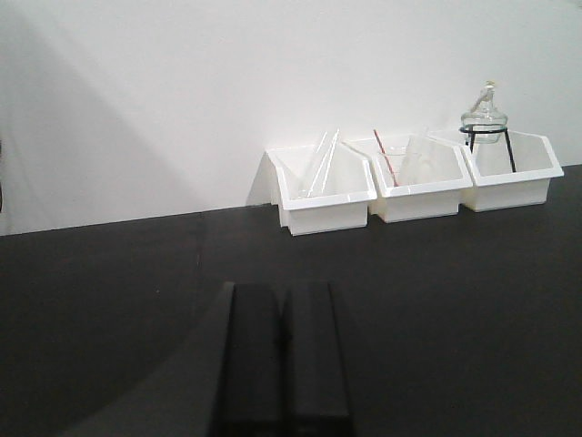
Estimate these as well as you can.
Question: What is the distance between the camera and the spot at (x=77, y=311)? (Unit: cm) Answer in JSON.
Answer: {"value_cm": 54.8}

Question: Say which is nearer to the lens: the spot at (x=463, y=307) or the spot at (x=558, y=100). Answer in JSON.
Answer: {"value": "spot at (x=463, y=307)"}

Question: please estimate depth for the spot at (x=158, y=33)
(Unit: cm) Answer in JSON.
Answer: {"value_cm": 81.0}

Question: The spot at (x=502, y=370) — depth? (Unit: cm) Answer in JSON.
Answer: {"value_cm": 38.5}

